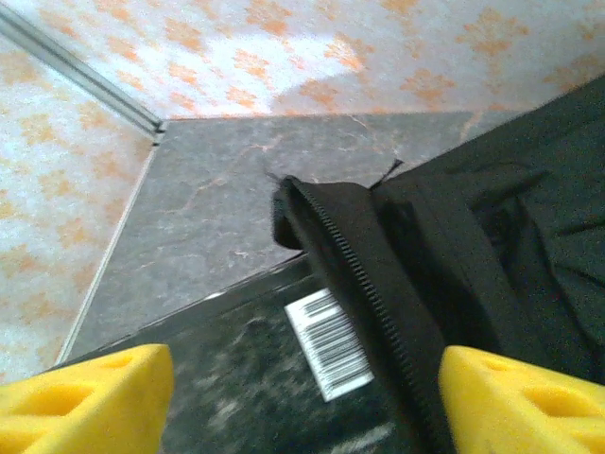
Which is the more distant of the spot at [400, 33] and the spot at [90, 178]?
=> spot at [90, 178]
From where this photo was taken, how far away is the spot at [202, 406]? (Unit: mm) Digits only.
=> 136
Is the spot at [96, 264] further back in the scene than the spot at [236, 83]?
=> yes
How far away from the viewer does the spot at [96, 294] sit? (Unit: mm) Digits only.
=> 628
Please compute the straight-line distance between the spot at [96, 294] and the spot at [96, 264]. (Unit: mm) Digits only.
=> 115
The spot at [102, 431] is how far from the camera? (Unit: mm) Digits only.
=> 64
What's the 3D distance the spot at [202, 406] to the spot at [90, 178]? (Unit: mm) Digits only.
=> 682
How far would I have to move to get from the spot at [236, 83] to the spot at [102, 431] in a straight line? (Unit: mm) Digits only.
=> 533
